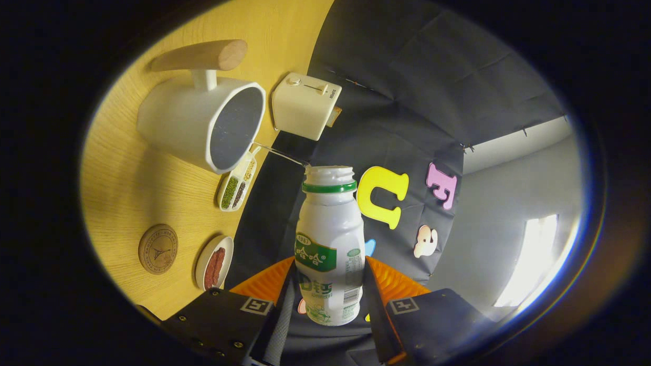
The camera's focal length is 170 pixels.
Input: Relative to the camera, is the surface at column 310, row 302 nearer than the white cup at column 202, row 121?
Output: no
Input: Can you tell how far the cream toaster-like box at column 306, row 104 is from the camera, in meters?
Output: about 0.453 m
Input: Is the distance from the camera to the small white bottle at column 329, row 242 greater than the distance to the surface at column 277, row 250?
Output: no
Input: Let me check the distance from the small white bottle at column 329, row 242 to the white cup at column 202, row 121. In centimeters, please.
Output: about 12.2 cm
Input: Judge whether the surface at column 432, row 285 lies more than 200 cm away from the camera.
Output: no
